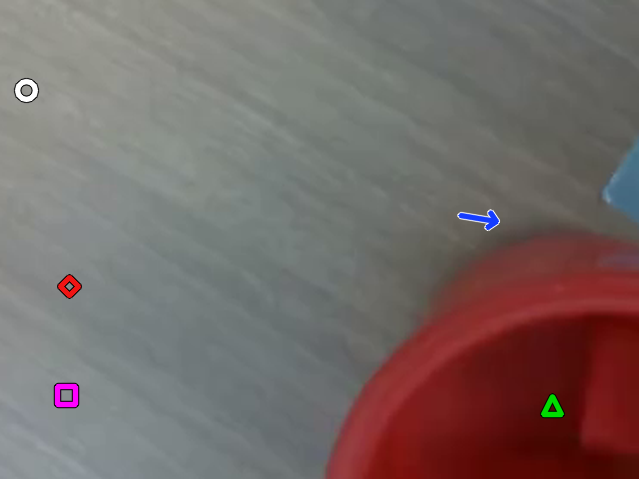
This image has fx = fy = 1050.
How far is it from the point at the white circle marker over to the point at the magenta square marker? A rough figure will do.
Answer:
74 mm.
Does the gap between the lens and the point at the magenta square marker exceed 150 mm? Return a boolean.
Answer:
True
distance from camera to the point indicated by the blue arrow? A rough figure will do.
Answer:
239 mm.
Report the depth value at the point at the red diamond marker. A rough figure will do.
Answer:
259 mm.
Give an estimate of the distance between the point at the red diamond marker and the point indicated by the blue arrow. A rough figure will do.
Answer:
104 mm.
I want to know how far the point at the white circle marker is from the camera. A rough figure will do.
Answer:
250 mm.
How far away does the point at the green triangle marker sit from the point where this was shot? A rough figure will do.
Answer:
242 mm.
